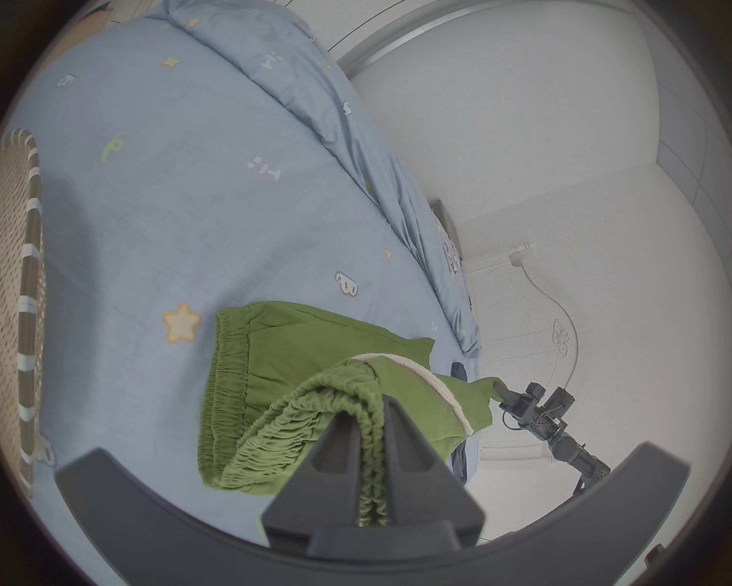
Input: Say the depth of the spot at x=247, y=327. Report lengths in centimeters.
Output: 16.9
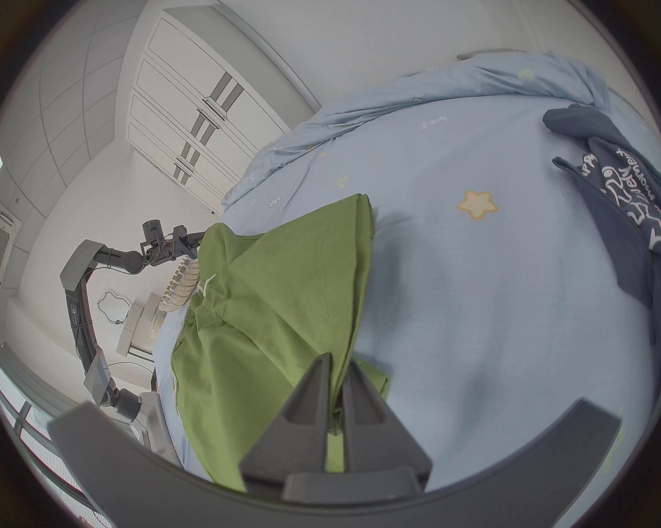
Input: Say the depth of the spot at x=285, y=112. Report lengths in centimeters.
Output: 94.3
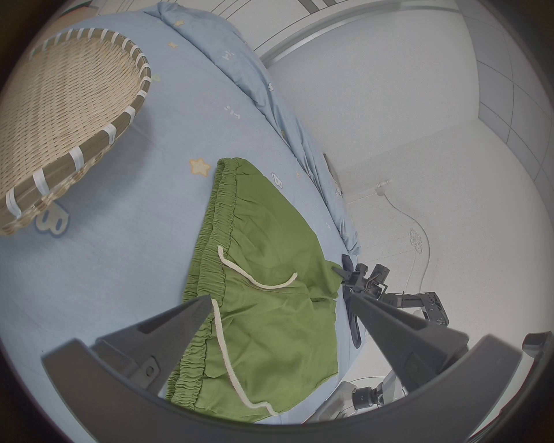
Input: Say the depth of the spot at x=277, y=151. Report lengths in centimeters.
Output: 47.9
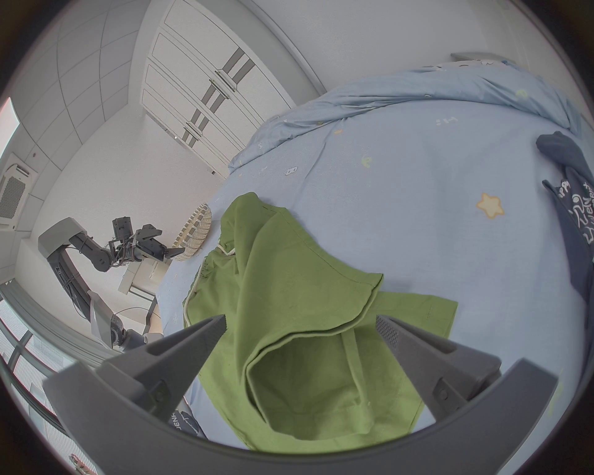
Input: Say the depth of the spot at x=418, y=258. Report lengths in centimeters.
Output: 13.9
